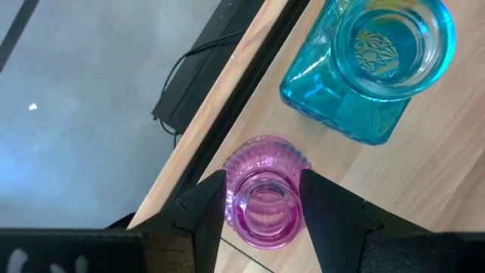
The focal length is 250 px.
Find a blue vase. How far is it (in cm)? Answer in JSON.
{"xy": [374, 56], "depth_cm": 10.1}
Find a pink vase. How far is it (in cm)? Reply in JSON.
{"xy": [263, 166], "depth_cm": 11.7}
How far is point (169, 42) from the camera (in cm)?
116.9
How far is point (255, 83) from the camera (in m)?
0.239
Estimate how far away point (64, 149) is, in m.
1.228
